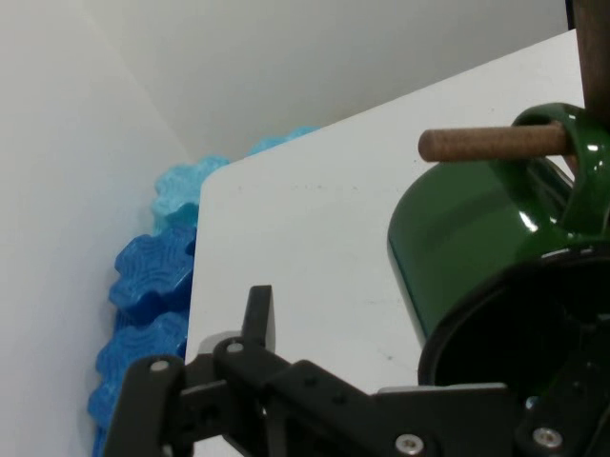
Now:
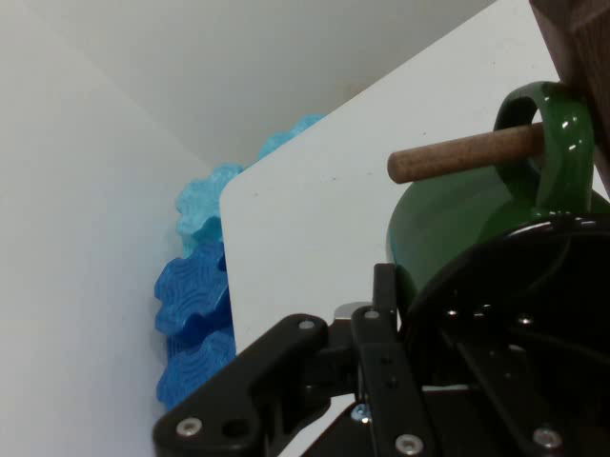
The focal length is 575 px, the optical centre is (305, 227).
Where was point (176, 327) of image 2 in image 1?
[130, 301]
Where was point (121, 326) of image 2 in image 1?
[74, 288]
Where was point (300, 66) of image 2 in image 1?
[305, 81]
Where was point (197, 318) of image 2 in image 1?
[154, 296]
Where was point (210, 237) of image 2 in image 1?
[183, 221]
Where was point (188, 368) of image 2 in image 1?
[133, 343]
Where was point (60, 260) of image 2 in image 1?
[28, 208]
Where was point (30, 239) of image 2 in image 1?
[3, 180]
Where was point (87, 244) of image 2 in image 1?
[58, 200]
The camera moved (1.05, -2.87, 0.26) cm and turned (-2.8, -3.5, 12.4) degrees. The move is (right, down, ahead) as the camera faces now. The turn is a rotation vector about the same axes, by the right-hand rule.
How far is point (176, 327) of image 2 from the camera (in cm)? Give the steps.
Match in image 1: (130, 301)
Lens distortion: small
Without the rotation = (130, 301) rotated by (2.8, 3.5, -12.4) degrees = (185, 303)
Shift in y = 303 - 327 = -24 px
Pixels from centre = 303 - 227 = 76 px
Depth = (focal length * move down - pixels from centre * move ahead) / shift = (575 * (-2.87) - 76 * 0.26) / (-24) = (-1650.25 - 19.76) / (-24) = -1670.01 / (-24) = 69.6 cm
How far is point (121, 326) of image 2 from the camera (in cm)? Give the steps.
Match in image 1: (74, 288)
Lens distortion: small
Without the rotation = (74, 288) rotated by (2.8, 3.5, -12.4) degrees = (130, 302)
Shift in y = 302 - 326 = -24 px
Pixels from centre = 302 - 227 = 75 px
Depth = (focal length * move down - pixels from centre * move ahead) / shift = (575 * (-2.87) - 75 * 0.26) / (-24) = (-1650.25 - 19.5) / (-24) = -1669.75 / (-24) = 69.6 cm
